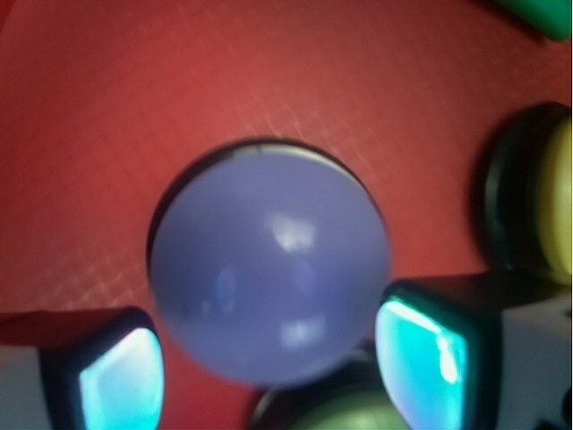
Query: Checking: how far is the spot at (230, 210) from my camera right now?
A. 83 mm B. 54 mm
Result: A
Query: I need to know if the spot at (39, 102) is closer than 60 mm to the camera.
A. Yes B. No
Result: B
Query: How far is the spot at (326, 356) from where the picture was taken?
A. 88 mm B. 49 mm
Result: A
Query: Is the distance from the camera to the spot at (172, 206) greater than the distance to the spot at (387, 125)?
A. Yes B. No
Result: B
